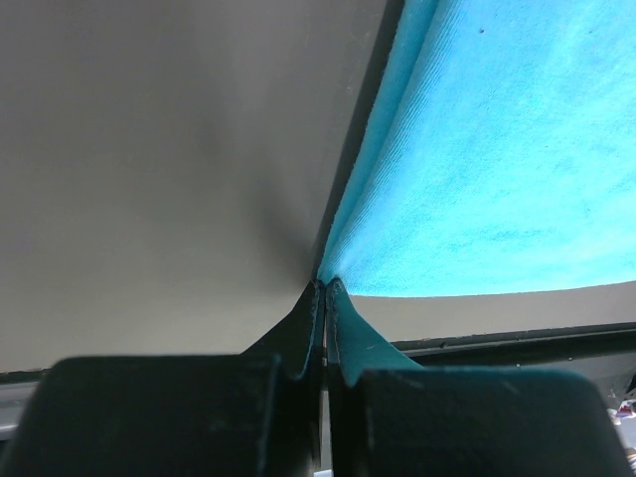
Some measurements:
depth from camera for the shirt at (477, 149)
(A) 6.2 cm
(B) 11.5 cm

B

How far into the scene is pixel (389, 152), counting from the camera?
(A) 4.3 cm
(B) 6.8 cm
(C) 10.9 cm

C

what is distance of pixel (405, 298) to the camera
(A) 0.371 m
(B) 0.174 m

B

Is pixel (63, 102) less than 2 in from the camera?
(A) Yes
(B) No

B

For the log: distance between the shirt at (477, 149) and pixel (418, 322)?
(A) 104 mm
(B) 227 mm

A

